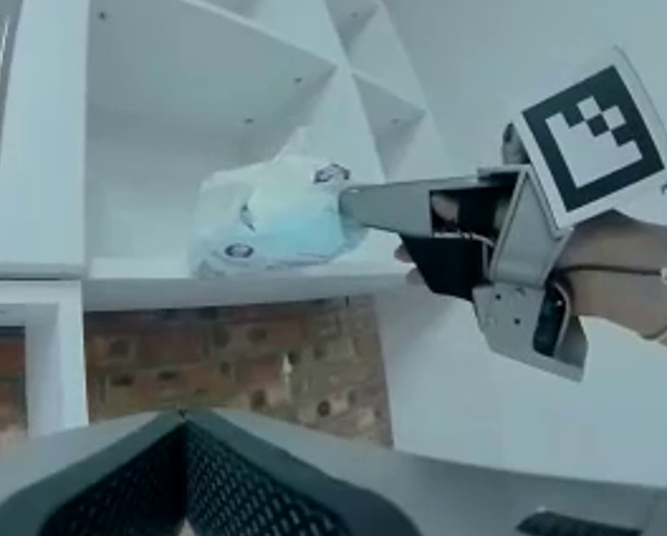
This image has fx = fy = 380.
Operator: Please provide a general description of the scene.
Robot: A hand is operating a grey gripping device whose tip meets a pale, soft-looking package on a white shelf. Further white compartments are visible above, and a ribbed black gripper occupies the bottom edge of the view.
Operator: I need to know: is the point at (193,39) over 30 cm from the camera?
Robot: yes
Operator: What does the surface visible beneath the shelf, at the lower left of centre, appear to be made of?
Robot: It appears to be made of reddish-brown brick.
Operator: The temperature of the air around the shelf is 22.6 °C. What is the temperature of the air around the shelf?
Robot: The temperature of the air around the shelf is 22.6 °C.
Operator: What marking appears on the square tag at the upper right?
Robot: The tag bears a black-and-white pattern of blocky squares within a thick black border.
